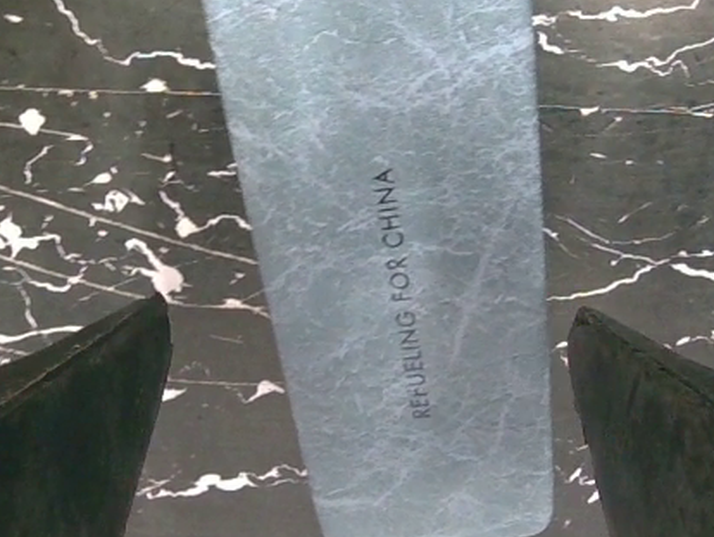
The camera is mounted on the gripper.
Give me the direct distance from the surface at <575, 59> to the surface at <333, 311>. In cm, please. -> 9 centimeters.
Is the distance from the camera to the surface at <400, 57> greater than the distance to the surface at <333, 311>? (yes/no) -> No.
Tell me how far into the scene the surface at <331, 192> sits, measured from the camera. In cm, please. -> 15 centimeters.
